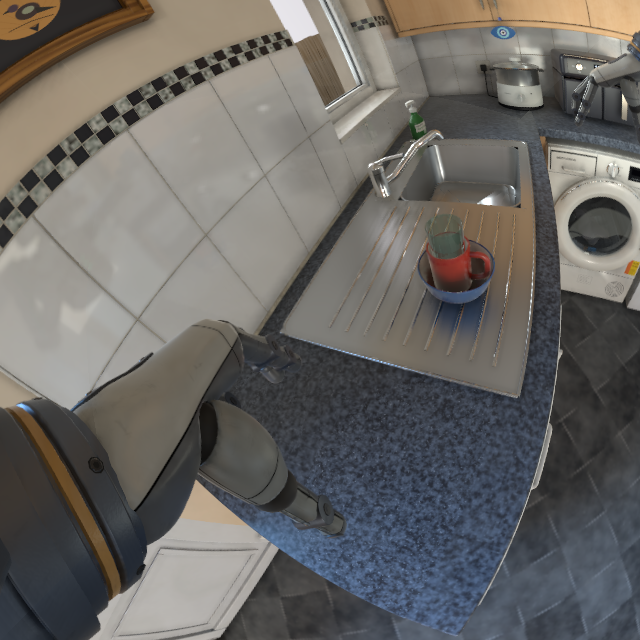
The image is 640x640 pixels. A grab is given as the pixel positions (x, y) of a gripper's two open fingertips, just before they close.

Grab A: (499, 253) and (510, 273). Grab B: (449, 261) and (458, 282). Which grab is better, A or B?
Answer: B

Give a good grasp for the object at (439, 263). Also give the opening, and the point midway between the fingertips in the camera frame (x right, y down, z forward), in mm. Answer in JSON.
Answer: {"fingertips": [[461, 244], [474, 270]], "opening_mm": 72, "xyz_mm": [258, -110, 466]}

